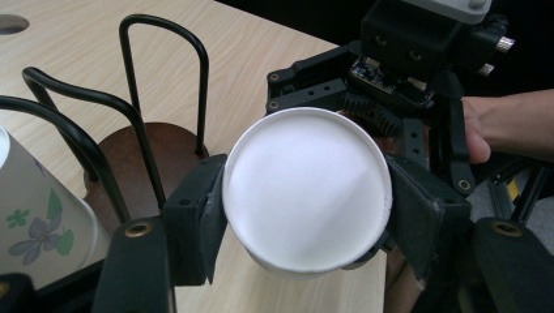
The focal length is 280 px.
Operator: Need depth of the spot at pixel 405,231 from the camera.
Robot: Roughly 0.084 meters.
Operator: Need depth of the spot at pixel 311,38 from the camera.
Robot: Roughly 0.493 meters.
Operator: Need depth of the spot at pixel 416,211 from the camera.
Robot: Roughly 0.078 meters.
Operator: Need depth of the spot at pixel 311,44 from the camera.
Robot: Roughly 0.477 meters.
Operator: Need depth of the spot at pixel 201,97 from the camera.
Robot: Roughly 0.225 meters.
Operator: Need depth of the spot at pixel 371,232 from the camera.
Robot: Roughly 0.083 meters.
